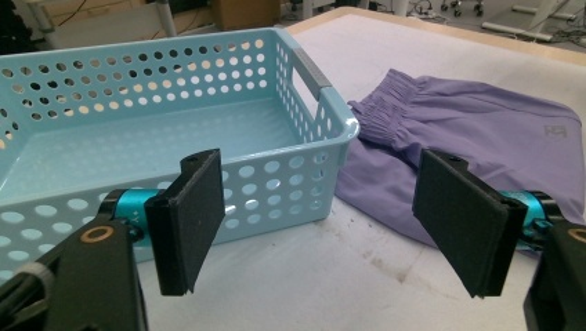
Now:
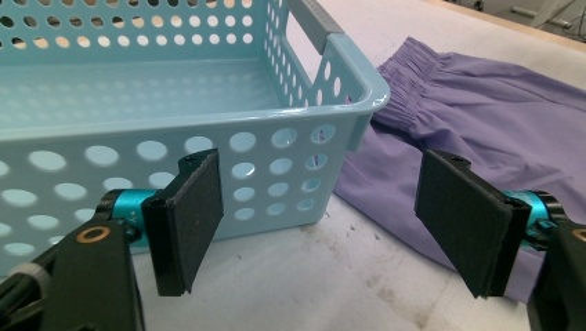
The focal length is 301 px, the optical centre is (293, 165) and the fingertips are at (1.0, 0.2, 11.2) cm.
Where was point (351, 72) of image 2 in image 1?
[336, 115]
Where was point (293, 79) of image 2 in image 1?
[301, 115]
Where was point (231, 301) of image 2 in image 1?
[270, 272]
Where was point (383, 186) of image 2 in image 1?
[373, 189]
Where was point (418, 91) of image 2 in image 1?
[399, 113]
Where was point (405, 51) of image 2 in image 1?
[388, 81]
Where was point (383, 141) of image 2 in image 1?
[371, 155]
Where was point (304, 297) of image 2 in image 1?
[320, 267]
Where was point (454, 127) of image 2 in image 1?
[424, 140]
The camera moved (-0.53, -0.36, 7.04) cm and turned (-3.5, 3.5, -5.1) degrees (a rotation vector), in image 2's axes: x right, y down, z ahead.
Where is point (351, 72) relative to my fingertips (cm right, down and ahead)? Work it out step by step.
Match in image 1: (336, 115)
Lens distortion: small
With the camera's turn undone = (336, 115) rotated by (3.5, -3.5, 5.1) degrees = (323, 100)
Disparity in x = 323 - 351 = -28 px
Pixels from centre = 323 - 293 = 30 px
Depth = (focal length * move right - pixels from centre * move ahead) / disparity = (301 * (-0.53) - 30 * 7.04) / (-28) = (-159.53 - 211.2) / (-28) = -370.73 / (-28) = 13.2 cm
Right of the camera = (x - centre x) * depth / focal length = (351 - 293) * 13.2 / 301 = 2.5 cm
Down from the camera = (y - centre y) * depth / focal length = (72 - 165) * 13.2 / 301 = -4.1 cm
Offset = (right, down, depth) - fingertips = (2.5, -4.1, 13.2) - (1.0, 0.2, 11.2) = (1.5, -4.3, 2.0) cm
Is that point where the fingertips would close? no
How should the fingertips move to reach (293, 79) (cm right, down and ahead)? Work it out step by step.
Match in image 1: (301, 115)
Lens distortion: small
With the camera's turn undone = (301, 115) rotated by (3.5, -3.5, 5.1) degrees = (288, 96)
Disparity in y = 96 - 79 = 17 px
Pixels from centre = 96 - 165 = -69 px
Depth = (focal length * move down - pixels from centre * move ahead) / disparity = (301 * (-0.36) - (-69) * 7.04) / 17 = (-108.36 - (-485.76)) / 17 = 377.4 / 17 = 22.2 cm
Right of the camera = (x - centre x) * depth / focal length = (293 - 293) * 22.2 / 301 = 0.0 cm
Down from the camera = (y - centre y) * depth / focal length = (79 - 165) * 22.2 / 301 = -6.3 cm
Offset = (right, down, depth) - fingertips = (0.0, -6.3, 22.2) - (1.0, 0.2, 11.2) = (-1.0, -6.5, 11.0) cm
Is that point where the fingertips would close? no
